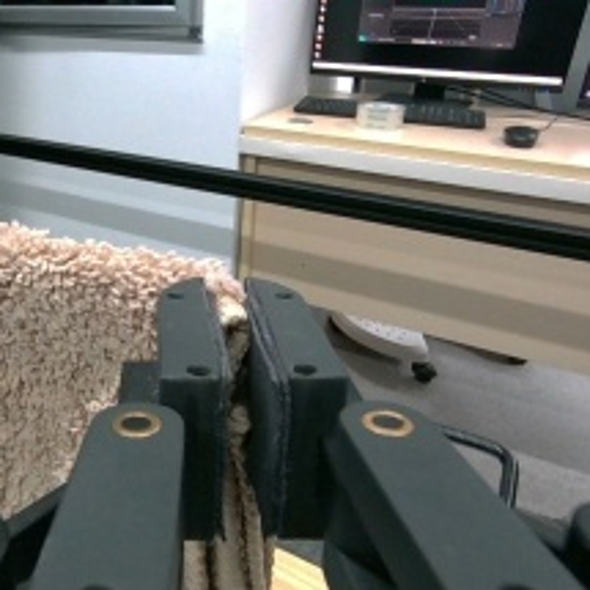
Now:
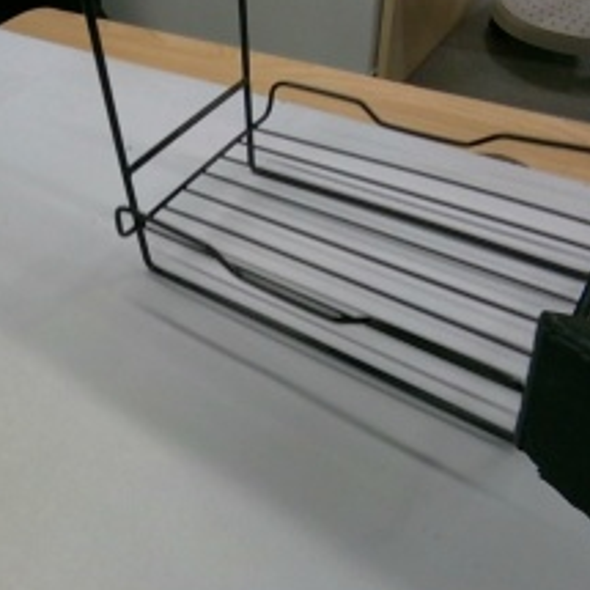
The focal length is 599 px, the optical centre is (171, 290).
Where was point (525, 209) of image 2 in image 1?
out of view
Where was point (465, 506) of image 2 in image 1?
out of view
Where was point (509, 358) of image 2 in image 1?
out of view
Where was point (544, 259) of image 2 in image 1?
out of view
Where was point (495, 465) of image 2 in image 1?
out of view
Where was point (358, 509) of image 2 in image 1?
out of view
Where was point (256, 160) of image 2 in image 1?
out of view
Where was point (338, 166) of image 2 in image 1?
out of view
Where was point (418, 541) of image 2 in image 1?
out of view
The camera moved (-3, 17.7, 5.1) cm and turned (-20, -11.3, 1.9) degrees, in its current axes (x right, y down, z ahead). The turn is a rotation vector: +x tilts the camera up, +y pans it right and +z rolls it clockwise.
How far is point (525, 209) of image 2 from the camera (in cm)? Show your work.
Match in image 1: out of view, so can't triangulate
Depth ≈ 32.7 cm
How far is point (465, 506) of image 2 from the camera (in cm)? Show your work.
Match in image 1: out of view, so can't triangulate
Depth ≈ 22.1 cm
